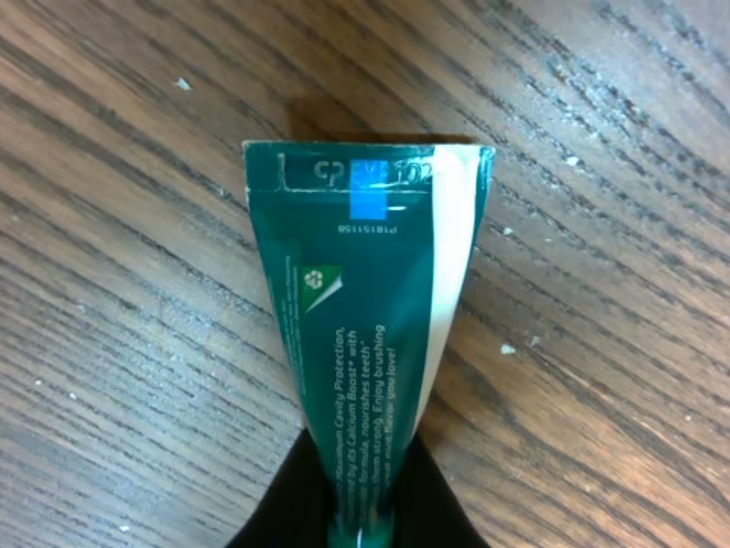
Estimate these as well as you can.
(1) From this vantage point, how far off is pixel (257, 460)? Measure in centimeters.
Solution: From where the picture was taken, pixel (257, 460) is about 9.9 centimeters away.
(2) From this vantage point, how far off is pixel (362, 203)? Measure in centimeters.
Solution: From where the picture was taken, pixel (362, 203) is about 6.7 centimeters away.
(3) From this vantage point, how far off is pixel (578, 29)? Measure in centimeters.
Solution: From where the picture was taken, pixel (578, 29) is about 6.8 centimeters away.
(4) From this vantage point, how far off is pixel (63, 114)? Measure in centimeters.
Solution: From where the picture was taken, pixel (63, 114) is about 7.4 centimeters away.
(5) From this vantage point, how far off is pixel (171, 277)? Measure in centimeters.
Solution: From where the picture was taken, pixel (171, 277) is about 8.4 centimeters away.
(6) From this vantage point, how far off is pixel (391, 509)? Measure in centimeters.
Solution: From where the picture was taken, pixel (391, 509) is about 7.6 centimeters away.
